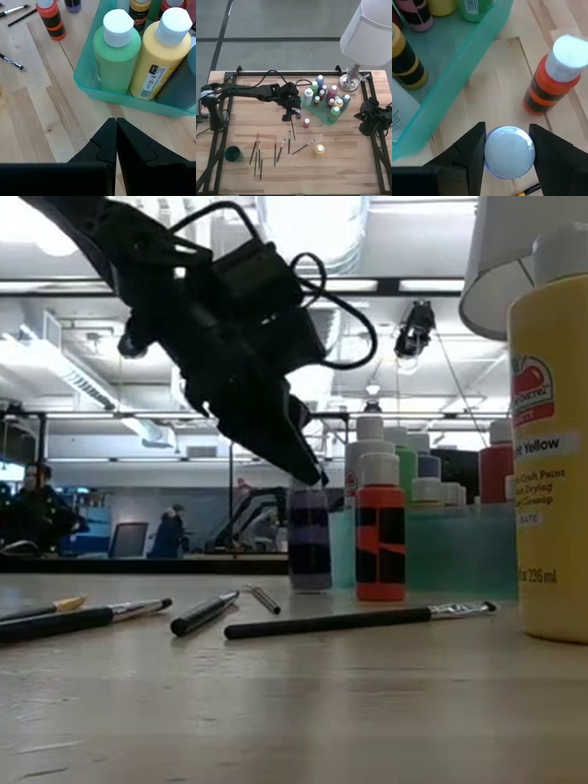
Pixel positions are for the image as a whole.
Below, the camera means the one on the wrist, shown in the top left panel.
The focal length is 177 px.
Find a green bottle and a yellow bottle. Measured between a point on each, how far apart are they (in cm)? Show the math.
Green bottle: pixel (116, 51), depth ≈ 17.0 cm
Yellow bottle: pixel (163, 51), depth ≈ 17.1 cm
Offset across the image ≈ 4.6 cm
Depth offset = 17.1 - 17.0 = 0.1 cm
Straight-line distance = √(offset across the image² + depth offset²) = √(4.6² + 0.1²) = 4.6 cm
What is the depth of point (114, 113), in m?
0.295
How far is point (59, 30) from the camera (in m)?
0.321
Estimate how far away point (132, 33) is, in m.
0.171
